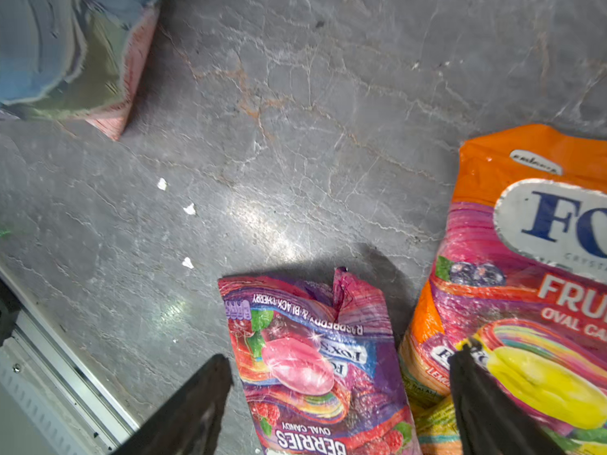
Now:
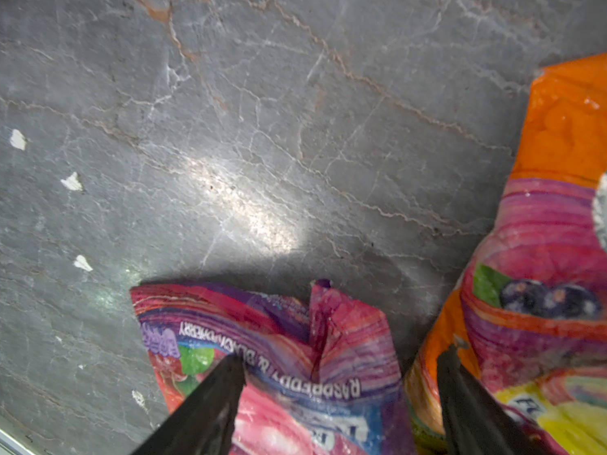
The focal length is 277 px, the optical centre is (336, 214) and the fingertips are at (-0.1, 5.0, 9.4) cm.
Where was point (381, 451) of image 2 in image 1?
[376, 372]
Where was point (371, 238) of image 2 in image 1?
[375, 243]
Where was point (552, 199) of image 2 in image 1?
[471, 213]
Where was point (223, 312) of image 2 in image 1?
[280, 288]
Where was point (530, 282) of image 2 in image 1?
[464, 264]
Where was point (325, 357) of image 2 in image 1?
[341, 311]
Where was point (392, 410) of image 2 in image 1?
[384, 350]
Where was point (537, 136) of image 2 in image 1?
[462, 177]
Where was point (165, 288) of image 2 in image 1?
[241, 277]
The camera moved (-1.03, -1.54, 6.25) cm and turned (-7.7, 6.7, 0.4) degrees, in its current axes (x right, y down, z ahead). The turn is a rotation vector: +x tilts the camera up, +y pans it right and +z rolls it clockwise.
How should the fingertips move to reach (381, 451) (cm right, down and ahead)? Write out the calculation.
In image 1: (376, 372)
Lens distortion: small
Without the rotation = (376, 372) rotated by (7.7, -6.7, -0.4) degrees = (343, 325)
Disparity in y = 325 - 451 = -126 px
Pixels from centre = 325 - 214 = 111 px
Depth = (focal length × move down - pixels from centre × move ahead) / disparity = (277 × (-1.54) - 111 × 6.25) / (-126) = (-426.58 - 693.75) / (-126) = -1120.33 / (-126) = 8.9 cm
Right of the camera ≈ 1.4 cm
Down from the camera ≈ 7.2 cm
Offset = (right, down, depth) - fingertips = (1.4, 7.2, 8.9) - (-0.1, 5.0, 9.4) = (1.5, 2.2, -0.5) cm
Between the fingers? maybe
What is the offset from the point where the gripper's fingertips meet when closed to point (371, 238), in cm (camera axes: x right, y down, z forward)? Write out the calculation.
In image 1: (375, 243)
Lens distortion: small
Without the rotation = (375, 243) rotated by (7.7, -6.7, -0.4) degrees = (342, 205)
Disparity in y = 205 - 238 = -33 px
Pixels from centre = 205 - 214 = -9 px
Depth = (focal length × move down - pixels from centre × move ahead) / disparity = (277 × (-1.54) - (-9) × 6.25) / (-33) = (-426.58 - (-56.25)) / (-33) = -370.33 / (-33) = 11.2 cm
Right of the camera = (x - centre x) × depth / focal length = (371 - 336) × 11.2 / 277 = 1.4 cm
Down from the camera = (y - centre y) × depth / focal length = (238 - 214) × 11.2 / 277 = 1.0 cm
Offset = (right, down, depth) - fingertips = (1.4, 1.0, 11.2) - (-0.1, 5.0, 9.4) = (1.5, -4.0, 1.8) cm
Between the fingers? no
